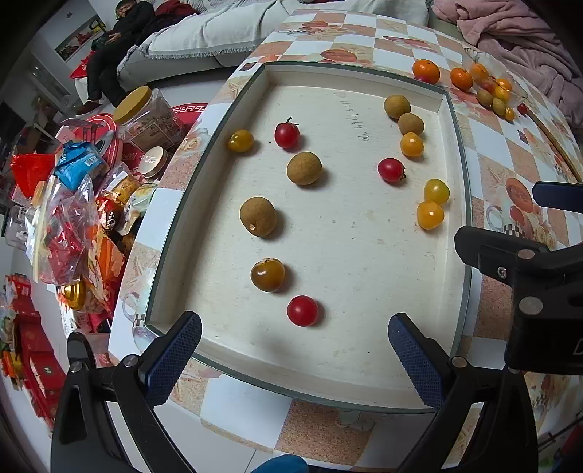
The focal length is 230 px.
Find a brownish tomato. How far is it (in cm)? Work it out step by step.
Position in the image: (267, 275)
Endpoints: (254, 264), (282, 284)
Span in pixels = √((282 − 254)² + (284 − 264)²) = 34 px
Real span ≈ 2.2 cm
Depth = focal length × real span / span in pixels = 230 × 2.2 / 34 = 14.9 cm
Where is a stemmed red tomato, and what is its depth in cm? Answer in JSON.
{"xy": [287, 135], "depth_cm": 17.2}
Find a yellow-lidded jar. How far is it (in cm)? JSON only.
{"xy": [146, 116], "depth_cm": 33.4}
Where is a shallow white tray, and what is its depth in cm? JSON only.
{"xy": [456, 152], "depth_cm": 14.6}
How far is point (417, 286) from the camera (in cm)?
14.6
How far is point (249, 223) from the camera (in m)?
0.151
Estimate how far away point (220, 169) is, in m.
0.188
